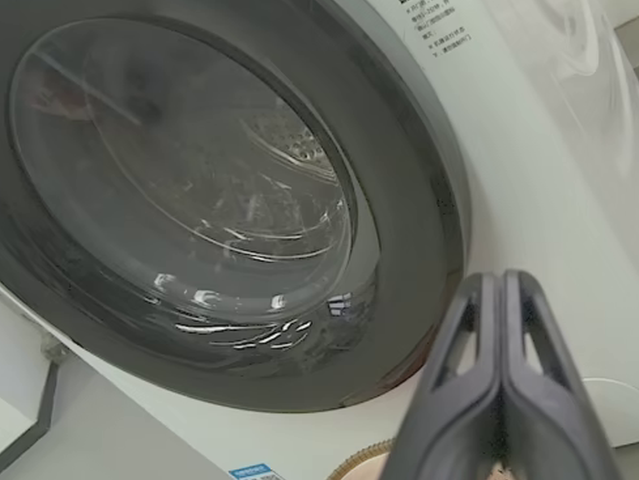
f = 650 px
> Of the surface at column 21, row 101 and the surface at column 593, row 154, which has the smaller depth?
The surface at column 593, row 154.
> Distance of the surface at column 539, row 21 from the lens?
About 49.2 cm.
> checking depth order, the surface at column 221, row 289 or the surface at column 101, row 33 nearer the camera?
The surface at column 101, row 33.
> How far is the surface at column 195, row 34 from where the picture was taken?
About 46.9 cm.
